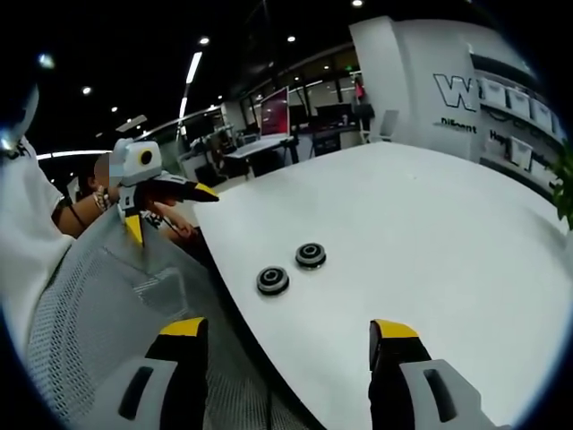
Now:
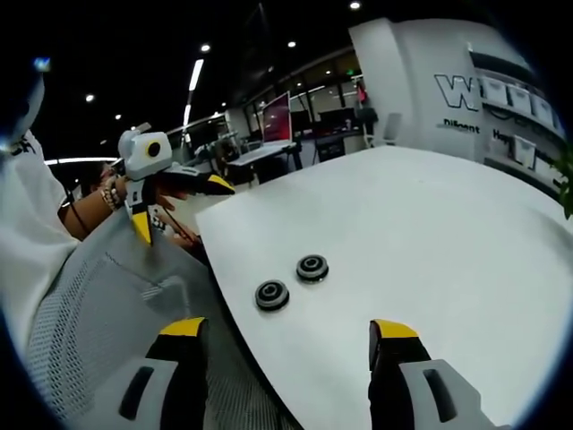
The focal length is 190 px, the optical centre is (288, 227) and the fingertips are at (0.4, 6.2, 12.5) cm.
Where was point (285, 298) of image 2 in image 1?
[285, 283]
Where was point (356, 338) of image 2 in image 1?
[356, 334]
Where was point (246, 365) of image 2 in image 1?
[245, 356]
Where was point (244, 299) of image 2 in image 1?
[245, 284]
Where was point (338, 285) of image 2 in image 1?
[336, 273]
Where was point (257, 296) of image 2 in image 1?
[258, 281]
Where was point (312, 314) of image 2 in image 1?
[311, 300]
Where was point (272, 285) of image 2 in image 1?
[273, 270]
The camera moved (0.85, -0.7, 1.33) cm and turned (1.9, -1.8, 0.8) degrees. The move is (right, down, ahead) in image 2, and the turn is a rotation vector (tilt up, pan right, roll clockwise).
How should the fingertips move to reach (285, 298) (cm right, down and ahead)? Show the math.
Same point in image 1: (285, 283)
Lens distortion: small
Corrected for the turn = (285, 283) rotated by (-1.9, 1.8, -0.8) degrees = (292, 290)
Disparity in y = 290 − 298 = -8 px, too small to triangulate
Estimated depth ≈ 22.2 cm
Right of the camera ≈ -0.4 cm
Down from the camera ≈ 8.7 cm
From the fingertips = (right, down, depth) − fingertips = (-0.4, 8.7, 22.2) − (0.4, 6.2, 12.5) = (-0.8, 2.5, 9.7) cm
Between the fingers? no
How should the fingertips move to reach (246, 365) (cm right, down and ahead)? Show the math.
Same point in image 1: (245, 356)
Lens distortion: too large to triangulate
Estimated depth ≈ 17.1 cm
Right of the camera ≈ -4.8 cm
Down from the camera ≈ 15.8 cm
From the fingertips = (right, down, depth) − fingertips = (-4.8, 15.8, 17.1) − (0.4, 6.2, 12.5) = (-5.2, 9.6, 4.6) cm
Between the fingers? no
